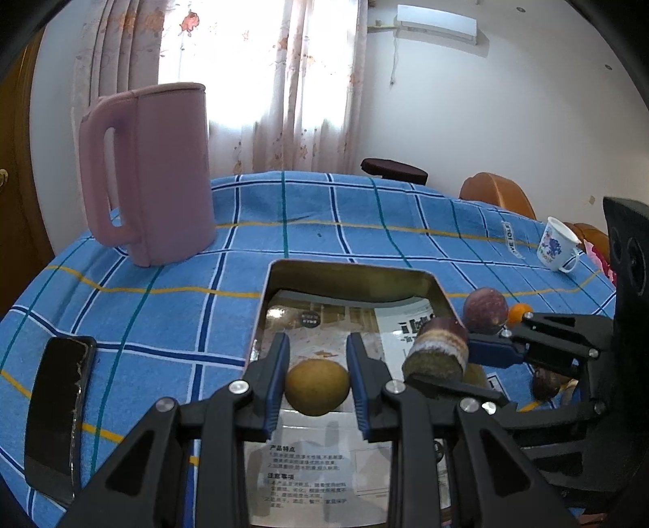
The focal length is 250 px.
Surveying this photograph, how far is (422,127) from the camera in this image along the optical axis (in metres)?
1.981

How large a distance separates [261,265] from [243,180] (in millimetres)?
191

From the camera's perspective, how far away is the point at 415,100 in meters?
1.853

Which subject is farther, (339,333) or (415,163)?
(415,163)

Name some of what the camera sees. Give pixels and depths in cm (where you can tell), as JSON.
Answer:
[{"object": "black phone", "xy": [59, 410]}, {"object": "pink kettle", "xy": [162, 171], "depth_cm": 21.3}, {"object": "paper-lined metal tray", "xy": [349, 280], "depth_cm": 22.1}, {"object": "blue checked tablecloth", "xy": [162, 309], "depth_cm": 20.2}, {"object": "white printed cup", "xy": [558, 244]}, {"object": "round yellow-brown fruit", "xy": [317, 387], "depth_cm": 9.1}]

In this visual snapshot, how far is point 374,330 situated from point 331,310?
43mm

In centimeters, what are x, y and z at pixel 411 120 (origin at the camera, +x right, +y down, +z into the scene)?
(94.6, -157.0, 198.3)

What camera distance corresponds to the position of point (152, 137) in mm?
184

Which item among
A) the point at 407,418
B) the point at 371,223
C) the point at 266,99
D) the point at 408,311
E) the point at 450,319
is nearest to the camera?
the point at 407,418

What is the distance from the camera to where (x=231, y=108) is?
90.7cm

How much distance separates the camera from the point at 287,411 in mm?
144

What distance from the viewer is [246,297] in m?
0.228

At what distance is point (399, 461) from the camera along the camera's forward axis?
0.158 ft

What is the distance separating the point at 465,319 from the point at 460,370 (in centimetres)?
14.1

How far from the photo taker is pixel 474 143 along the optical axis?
182.4 centimetres

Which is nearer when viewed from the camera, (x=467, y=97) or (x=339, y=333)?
(x=339, y=333)

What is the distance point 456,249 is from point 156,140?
44.4cm

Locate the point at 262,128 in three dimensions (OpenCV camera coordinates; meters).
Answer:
(-0.297, -0.814, 1.151)
